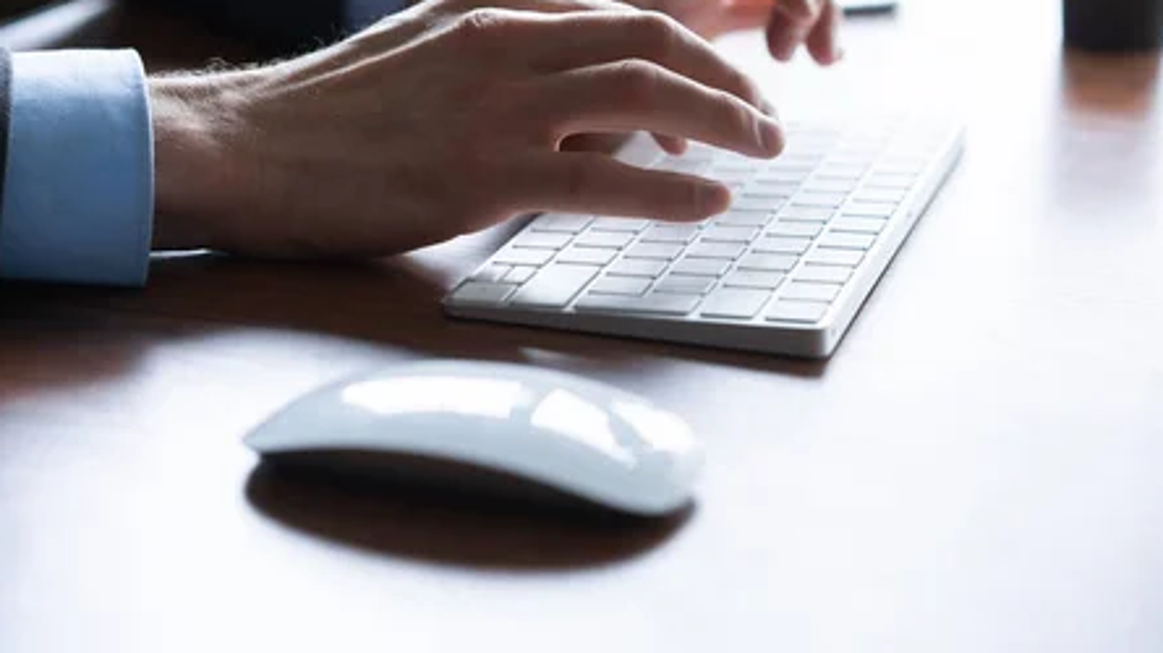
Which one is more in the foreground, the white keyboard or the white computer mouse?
The white computer mouse.

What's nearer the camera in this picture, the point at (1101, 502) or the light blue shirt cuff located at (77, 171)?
The point at (1101, 502).

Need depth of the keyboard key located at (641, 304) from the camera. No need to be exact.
93 cm.

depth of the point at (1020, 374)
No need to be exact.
90 cm.

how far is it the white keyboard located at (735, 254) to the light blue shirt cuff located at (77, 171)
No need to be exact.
21 cm.

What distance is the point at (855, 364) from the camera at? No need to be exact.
90 cm.

